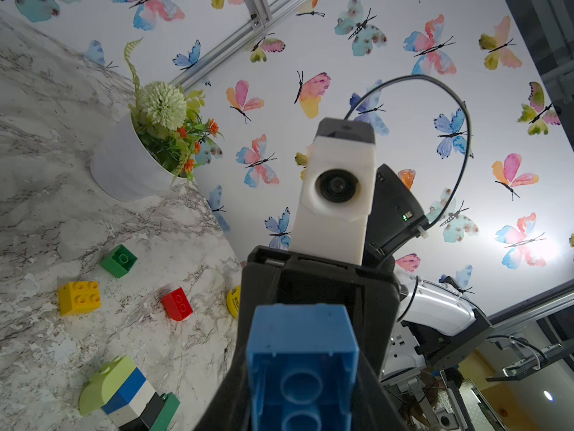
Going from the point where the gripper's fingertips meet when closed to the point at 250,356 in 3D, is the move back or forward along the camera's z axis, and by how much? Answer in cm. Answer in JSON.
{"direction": "back", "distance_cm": 2.9}

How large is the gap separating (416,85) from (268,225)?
56.9 cm

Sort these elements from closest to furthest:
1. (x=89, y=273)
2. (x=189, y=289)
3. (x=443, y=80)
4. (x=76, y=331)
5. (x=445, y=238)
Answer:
(x=76, y=331) → (x=89, y=273) → (x=189, y=289) → (x=443, y=80) → (x=445, y=238)

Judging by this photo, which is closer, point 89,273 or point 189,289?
point 89,273

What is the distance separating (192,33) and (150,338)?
65.4 centimetres

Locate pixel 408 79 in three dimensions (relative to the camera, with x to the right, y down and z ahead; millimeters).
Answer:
(336, -350, 660)

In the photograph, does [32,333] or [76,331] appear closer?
[32,333]

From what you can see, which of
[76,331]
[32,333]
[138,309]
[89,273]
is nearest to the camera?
[32,333]

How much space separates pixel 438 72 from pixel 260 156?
54.2 cm

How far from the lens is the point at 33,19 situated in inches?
17.12

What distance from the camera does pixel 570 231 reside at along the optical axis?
0.643 meters

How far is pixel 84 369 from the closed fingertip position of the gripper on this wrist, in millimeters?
322

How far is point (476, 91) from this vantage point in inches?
24.99

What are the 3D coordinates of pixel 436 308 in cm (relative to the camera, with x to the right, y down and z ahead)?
(18.9, 11.0, 29.6)

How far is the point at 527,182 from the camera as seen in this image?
0.644 meters

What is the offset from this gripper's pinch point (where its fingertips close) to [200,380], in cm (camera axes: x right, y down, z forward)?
(-15.2, 21.5, 32.4)

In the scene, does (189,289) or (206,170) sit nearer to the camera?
(189,289)

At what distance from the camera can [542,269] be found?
668 millimetres

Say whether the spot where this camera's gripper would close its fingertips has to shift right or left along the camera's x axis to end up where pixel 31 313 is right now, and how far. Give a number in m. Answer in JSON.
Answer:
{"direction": "left", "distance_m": 0.276}

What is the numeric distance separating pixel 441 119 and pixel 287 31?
490mm

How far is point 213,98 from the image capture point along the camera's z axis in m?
0.756

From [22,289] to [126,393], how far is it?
0.504 feet

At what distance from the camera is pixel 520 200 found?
653 millimetres

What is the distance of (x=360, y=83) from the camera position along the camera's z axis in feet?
2.238

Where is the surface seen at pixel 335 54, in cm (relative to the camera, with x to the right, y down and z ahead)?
(13.8, -42.3, 68.2)

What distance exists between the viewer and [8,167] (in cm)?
31.3

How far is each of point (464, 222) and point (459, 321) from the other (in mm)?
484
